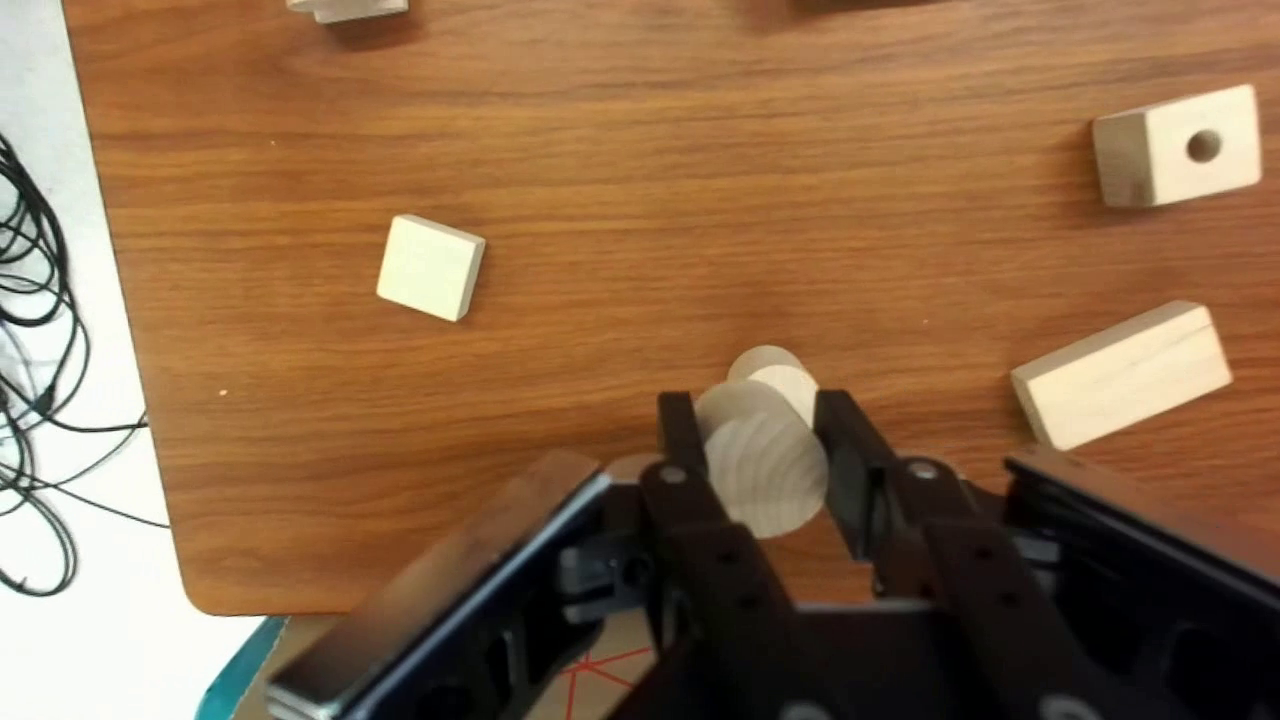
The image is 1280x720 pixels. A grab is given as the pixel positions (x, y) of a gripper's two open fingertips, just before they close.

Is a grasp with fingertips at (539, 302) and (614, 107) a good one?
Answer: No

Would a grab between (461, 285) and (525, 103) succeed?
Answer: No

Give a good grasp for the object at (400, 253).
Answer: [[366, 243], [506, 288]]

